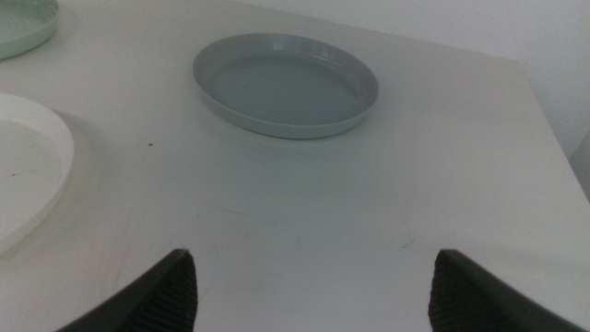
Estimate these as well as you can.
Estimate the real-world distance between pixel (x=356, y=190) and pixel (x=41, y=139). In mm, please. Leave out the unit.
246

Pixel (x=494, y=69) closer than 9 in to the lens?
nope

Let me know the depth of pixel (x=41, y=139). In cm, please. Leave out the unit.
32.3

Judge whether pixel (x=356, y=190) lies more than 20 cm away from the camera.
yep

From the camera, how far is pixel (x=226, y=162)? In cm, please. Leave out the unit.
33.1

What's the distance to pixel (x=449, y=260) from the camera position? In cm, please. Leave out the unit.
10.8

